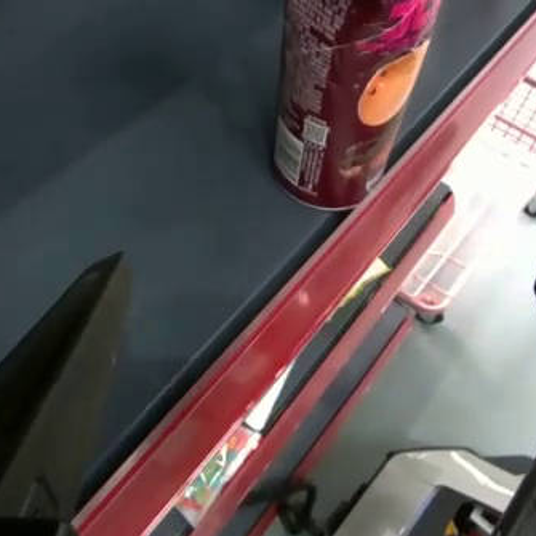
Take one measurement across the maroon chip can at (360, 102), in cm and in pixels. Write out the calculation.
Real size: about 6.4 cm
Edge pixels: (278, 96), (406, 106)
Size in the image = sqrt((406 - 278)^2 + (106 - 96)^2) = 128 px
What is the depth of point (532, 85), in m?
0.716
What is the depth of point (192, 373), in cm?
25.0
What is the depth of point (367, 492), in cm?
94.7
